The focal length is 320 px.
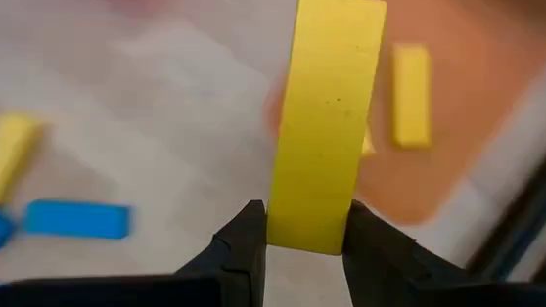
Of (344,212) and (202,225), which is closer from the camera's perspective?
(344,212)

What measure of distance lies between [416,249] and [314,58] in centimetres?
5.8

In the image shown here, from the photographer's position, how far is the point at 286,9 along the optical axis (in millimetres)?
252

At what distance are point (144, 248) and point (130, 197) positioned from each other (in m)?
0.045

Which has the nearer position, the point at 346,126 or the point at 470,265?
the point at 346,126

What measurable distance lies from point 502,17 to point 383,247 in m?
0.276

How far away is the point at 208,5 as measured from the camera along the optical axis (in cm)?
25.3

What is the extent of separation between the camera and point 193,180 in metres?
0.260

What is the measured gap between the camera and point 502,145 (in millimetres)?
256

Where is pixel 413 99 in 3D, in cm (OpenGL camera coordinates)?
(10.6, 4.1, -23.7)

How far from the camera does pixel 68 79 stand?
256 millimetres

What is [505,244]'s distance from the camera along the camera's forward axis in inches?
9.65

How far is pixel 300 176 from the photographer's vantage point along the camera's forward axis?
0.096m

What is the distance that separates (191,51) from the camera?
25.5 cm

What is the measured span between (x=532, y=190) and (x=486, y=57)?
0.373 ft

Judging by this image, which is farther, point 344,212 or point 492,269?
point 492,269

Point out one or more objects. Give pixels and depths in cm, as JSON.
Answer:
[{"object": "yellow bar", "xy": [324, 117], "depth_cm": 9.4}]

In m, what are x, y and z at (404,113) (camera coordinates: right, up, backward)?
(0.100, 0.030, -0.238)
